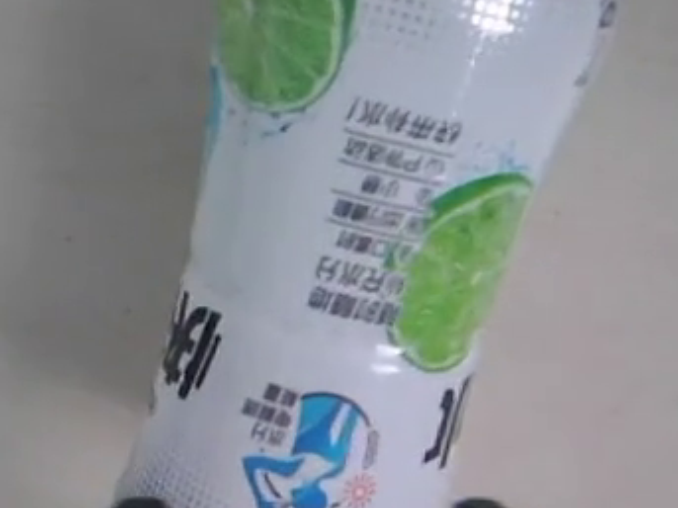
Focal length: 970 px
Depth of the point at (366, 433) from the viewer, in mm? approximately 162 millimetres
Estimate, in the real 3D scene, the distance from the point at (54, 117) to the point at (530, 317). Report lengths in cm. approximately 12.3 centimetres
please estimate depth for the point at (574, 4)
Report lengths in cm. approximately 15.1 centimetres
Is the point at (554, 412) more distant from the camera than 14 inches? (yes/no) no
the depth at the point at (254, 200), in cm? approximately 15.5 centimetres
